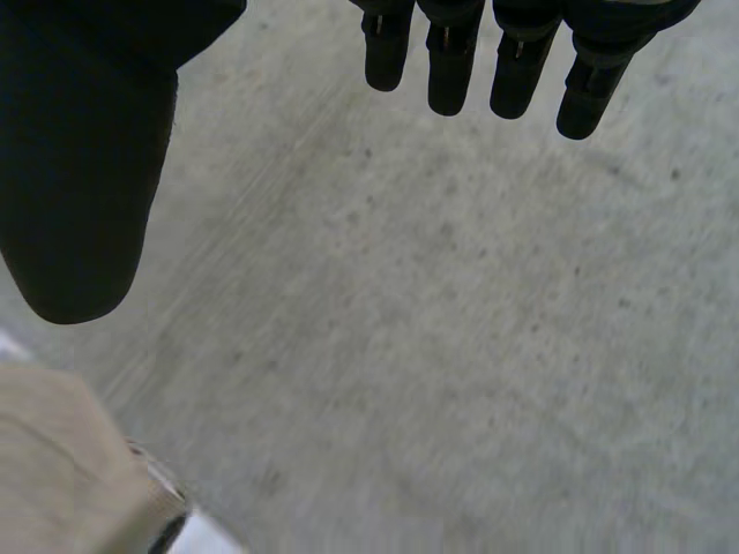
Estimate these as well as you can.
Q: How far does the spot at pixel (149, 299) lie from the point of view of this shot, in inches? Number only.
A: 19.9
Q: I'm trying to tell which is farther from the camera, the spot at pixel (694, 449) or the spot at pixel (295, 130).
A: spot at pixel (295, 130)
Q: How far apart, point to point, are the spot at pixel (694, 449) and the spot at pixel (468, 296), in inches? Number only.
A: 9.4
